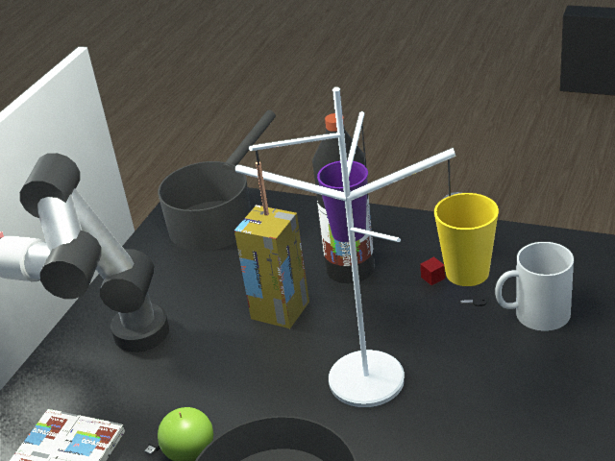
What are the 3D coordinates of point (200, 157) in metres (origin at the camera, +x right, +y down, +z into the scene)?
(-0.403, -0.273, 3.811)

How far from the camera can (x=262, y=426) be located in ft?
4.872

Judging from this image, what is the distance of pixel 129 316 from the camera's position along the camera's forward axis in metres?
1.679

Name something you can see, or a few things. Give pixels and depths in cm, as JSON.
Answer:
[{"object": "mug", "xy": [539, 291], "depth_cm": 159.1}, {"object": "cup", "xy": [337, 206], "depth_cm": 150.9}]

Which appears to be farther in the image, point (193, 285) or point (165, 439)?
point (193, 285)

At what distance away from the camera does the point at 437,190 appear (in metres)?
3.463

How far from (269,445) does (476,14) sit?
11.246 feet

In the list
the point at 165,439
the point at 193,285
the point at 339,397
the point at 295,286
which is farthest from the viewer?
the point at 193,285

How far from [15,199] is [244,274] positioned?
50.2cm

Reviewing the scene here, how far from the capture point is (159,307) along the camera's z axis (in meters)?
1.736

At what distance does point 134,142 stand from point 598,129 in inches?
69.18

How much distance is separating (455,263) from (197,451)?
459 mm

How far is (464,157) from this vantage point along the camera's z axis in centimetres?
361.1

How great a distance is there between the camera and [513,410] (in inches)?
59.24

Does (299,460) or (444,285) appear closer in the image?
(299,460)

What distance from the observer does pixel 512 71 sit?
4091 millimetres

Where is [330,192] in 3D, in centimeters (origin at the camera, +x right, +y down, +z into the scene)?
(3.1, -5.2, 139.0)

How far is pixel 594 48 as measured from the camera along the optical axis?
3763mm
